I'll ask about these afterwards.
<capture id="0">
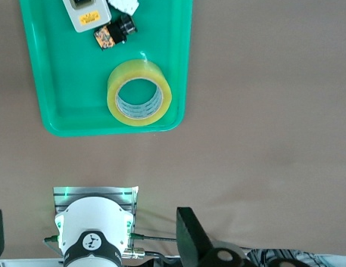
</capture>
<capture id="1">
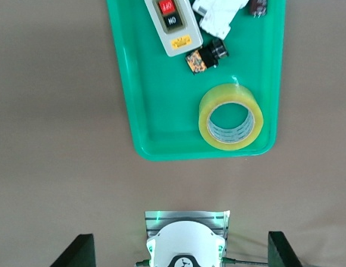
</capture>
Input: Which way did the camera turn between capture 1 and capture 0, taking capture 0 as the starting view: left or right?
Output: Left.
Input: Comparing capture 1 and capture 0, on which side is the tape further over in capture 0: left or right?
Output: Left.
